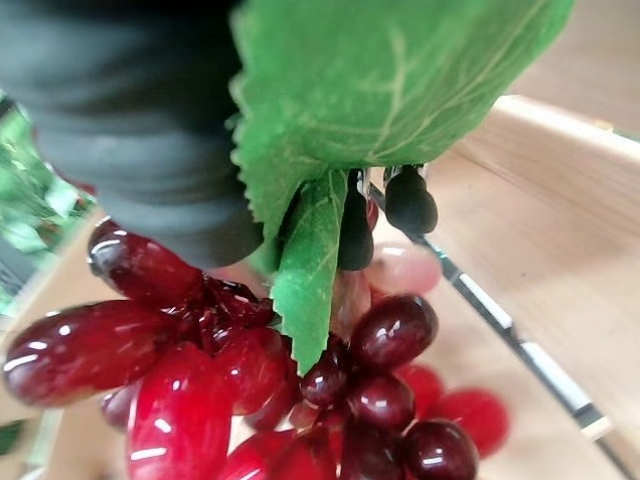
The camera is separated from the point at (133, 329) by 82 millimetres.
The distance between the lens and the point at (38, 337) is 72 millimetres.
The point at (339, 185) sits 87 millimetres from the camera.
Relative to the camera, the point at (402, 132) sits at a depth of 72 millimetres.
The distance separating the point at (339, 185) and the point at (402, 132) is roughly 21 millimetres.
